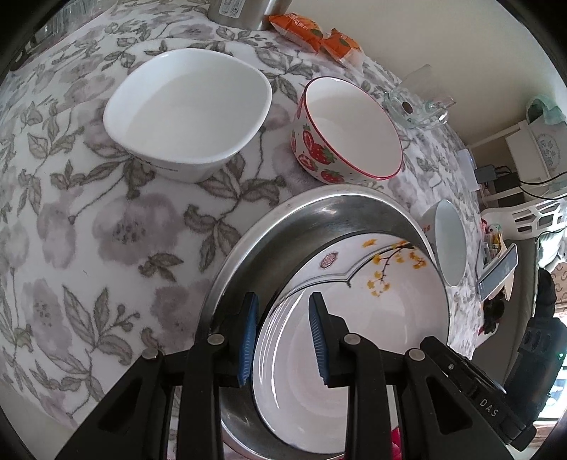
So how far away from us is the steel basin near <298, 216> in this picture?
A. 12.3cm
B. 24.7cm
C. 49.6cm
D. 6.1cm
A.
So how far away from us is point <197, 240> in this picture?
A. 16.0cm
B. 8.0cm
A.
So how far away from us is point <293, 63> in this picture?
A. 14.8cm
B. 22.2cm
B.
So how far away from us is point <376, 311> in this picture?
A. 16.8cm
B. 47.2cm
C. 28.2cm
A.
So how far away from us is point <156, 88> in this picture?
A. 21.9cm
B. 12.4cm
B.
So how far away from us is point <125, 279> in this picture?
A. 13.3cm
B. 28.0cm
A.
